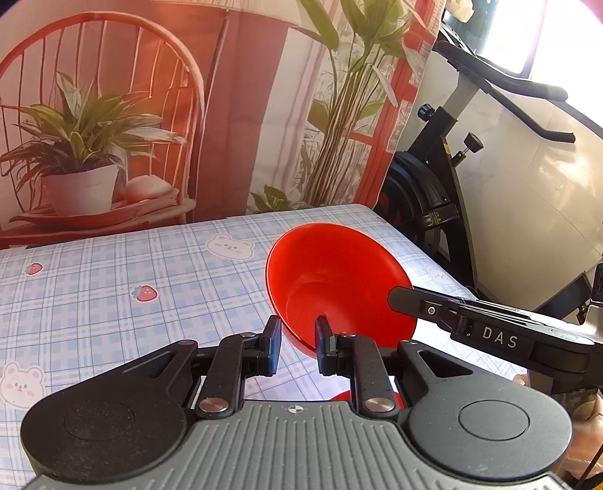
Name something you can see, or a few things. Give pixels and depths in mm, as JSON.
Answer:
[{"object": "printed backdrop", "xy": [151, 113], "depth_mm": 352}, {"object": "red bowl", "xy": [335, 275], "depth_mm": 207}, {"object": "blue plaid cloth", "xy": [113, 287], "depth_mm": 280}, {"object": "exercise bike", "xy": [445, 181], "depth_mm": 677}]

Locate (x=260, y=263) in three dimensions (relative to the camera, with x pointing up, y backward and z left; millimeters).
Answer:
(-11, -374, 46)

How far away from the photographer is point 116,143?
349 mm

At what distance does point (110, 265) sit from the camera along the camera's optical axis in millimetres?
302

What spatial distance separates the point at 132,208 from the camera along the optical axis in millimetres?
438

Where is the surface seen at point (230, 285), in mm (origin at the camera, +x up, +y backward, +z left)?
(-37, -331, 78)

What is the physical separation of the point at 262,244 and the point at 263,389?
0.707 ft

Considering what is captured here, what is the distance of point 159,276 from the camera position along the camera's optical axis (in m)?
0.314

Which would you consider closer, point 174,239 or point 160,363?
point 160,363

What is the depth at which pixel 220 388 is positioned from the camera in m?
0.065

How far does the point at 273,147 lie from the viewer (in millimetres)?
519

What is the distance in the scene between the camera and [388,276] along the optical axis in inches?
7.87

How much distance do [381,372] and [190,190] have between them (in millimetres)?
502

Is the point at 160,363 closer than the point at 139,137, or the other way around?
the point at 160,363

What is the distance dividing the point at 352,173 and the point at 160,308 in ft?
1.743

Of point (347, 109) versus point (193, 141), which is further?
point (347, 109)

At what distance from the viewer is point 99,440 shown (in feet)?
0.129

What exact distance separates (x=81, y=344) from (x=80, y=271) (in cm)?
11.0
